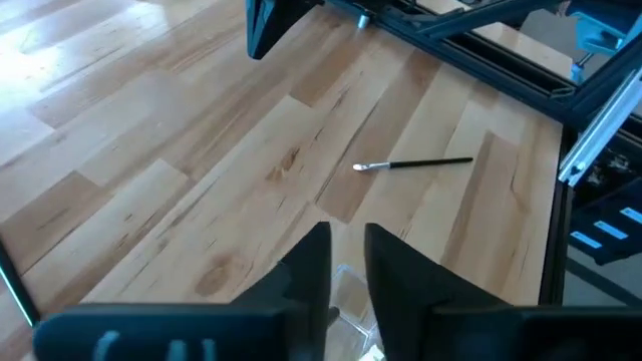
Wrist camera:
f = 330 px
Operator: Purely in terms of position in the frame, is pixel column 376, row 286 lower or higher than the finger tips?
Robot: lower
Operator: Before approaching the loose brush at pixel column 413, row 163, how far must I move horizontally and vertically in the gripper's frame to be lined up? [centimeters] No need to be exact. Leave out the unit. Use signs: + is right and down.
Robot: [9, 4]
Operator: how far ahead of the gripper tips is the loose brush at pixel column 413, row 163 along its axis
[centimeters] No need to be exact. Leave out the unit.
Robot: 24
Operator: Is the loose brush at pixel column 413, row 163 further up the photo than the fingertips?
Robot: yes
